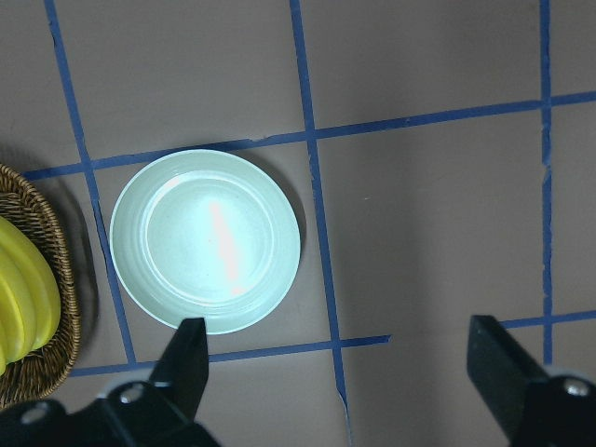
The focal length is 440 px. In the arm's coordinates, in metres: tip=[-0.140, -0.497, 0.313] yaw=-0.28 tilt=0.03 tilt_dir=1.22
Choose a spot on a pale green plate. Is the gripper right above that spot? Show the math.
Pale green plate: at (206, 238)
Where the gripper would land: (322, 206)
Gap right in the image ≈ -0.126 m
Gap up in the image ≈ -0.033 m
Image right, in the arm's axes = (cos(yaw), sin(yaw)) = (cos(-0.28), sin(-0.28)) = (0.961, -0.276)
Image up, in the arm's axes = (-sin(yaw), cos(yaw)) = (0.276, 0.961)
Move = gap right * image right + gap up * image up = -0.126 * (0.961, -0.276) + (-0.033) * (0.276, 0.961) = (-0.130, 0.003) m
Target = tip + move = (-0.140, -0.497) + (-0.130, 0.003) = (-0.270, -0.494) m
Distance to move = sqrt((-0.130)^2 + 0.003^2) = 0.130 m
Lined up (within 0.02 m)? 0.130 >= 0.02, so no
